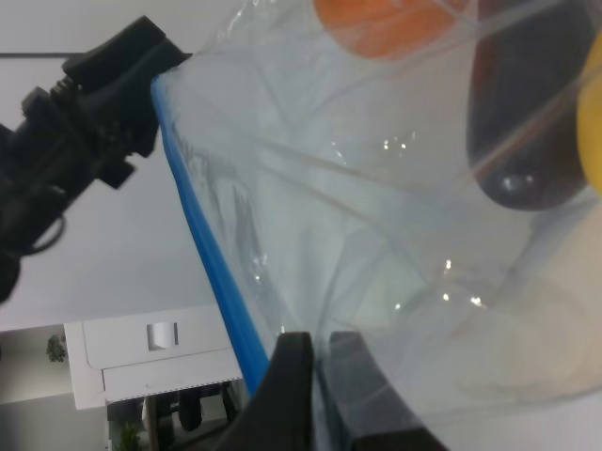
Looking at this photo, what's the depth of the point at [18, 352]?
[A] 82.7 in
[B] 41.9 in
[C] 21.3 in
[A] 82.7 in
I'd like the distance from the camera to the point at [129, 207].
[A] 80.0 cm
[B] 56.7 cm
[A] 80.0 cm
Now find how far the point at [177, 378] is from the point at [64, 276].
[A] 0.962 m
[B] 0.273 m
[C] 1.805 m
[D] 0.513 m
[A] 0.962 m
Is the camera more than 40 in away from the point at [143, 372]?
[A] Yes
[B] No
[A] Yes
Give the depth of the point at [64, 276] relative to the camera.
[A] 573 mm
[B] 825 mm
[B] 825 mm
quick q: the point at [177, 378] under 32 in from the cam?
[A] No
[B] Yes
[A] No
